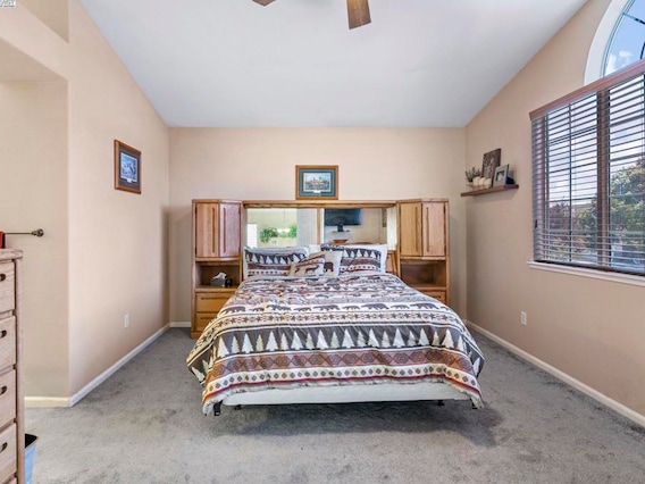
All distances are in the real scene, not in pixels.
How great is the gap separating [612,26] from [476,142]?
1781mm

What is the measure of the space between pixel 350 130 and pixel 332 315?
116 inches

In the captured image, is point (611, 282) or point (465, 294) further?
point (465, 294)

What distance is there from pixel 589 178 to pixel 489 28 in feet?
4.76

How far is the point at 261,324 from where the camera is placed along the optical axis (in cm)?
217

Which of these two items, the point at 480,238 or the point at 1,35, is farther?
the point at 480,238

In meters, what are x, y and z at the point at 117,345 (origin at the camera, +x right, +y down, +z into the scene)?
(-1.81, 0.92, 3.23)

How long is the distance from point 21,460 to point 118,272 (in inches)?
82.8

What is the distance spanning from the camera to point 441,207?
4.08 metres

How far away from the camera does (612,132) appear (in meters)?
2.42

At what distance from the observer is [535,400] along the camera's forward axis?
2443 millimetres

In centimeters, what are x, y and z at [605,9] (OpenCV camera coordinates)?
(202, -165, 246)

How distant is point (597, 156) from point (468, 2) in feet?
4.91

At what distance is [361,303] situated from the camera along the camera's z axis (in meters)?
2.37

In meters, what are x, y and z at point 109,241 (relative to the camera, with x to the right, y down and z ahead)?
(-1.82, 0.00, 3.13)

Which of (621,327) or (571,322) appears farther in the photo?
(571,322)

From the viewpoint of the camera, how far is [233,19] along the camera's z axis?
9.29 feet

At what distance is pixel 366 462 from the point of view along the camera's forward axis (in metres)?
1.84

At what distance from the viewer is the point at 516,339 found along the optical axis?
3.42 metres

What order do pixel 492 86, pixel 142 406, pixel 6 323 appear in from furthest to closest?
1. pixel 492 86
2. pixel 142 406
3. pixel 6 323

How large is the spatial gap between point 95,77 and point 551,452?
13.2 feet

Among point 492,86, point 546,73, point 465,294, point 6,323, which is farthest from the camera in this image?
point 465,294

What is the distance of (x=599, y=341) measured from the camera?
2451 mm
